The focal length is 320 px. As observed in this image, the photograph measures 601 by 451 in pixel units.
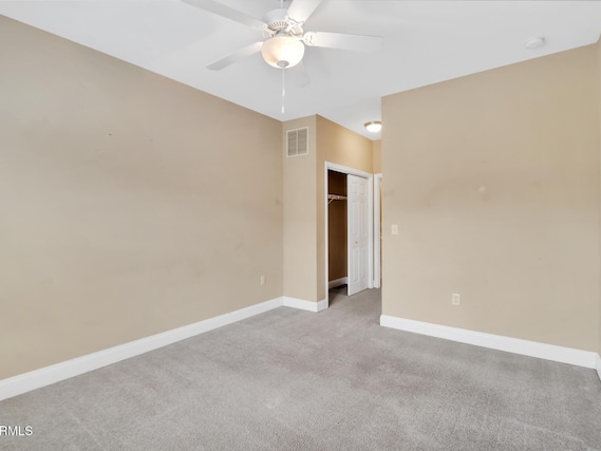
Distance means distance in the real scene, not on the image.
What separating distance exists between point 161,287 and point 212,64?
2.19 metres

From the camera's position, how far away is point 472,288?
11.0 ft

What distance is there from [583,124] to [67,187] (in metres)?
4.41

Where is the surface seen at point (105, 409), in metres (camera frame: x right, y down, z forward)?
(-1.35, 1.26, 2.14)

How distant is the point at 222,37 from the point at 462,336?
3646mm

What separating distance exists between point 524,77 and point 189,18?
3020mm

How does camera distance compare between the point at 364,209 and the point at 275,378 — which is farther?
the point at 364,209

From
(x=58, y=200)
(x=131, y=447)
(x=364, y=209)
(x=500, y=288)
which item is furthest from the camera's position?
(x=364, y=209)

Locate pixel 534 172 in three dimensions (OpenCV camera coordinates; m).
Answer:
(2.16, -0.49, 3.06)

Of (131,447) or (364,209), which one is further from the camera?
(364,209)

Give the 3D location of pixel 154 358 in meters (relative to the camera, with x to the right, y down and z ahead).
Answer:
(-1.37, 1.25, 2.95)

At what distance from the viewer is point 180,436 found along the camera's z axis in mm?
1882

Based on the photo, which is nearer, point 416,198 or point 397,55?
point 397,55

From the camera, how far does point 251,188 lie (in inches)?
169

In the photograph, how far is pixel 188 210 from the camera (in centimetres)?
350

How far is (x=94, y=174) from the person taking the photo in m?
2.74

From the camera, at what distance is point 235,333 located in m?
3.62

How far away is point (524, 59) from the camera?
3059 millimetres

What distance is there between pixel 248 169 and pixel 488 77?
9.33 feet

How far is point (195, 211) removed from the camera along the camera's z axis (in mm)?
3577

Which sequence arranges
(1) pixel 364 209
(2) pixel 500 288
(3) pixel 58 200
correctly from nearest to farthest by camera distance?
(3) pixel 58 200, (2) pixel 500 288, (1) pixel 364 209

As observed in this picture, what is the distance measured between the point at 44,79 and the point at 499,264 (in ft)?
14.2

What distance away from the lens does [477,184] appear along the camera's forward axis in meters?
3.33
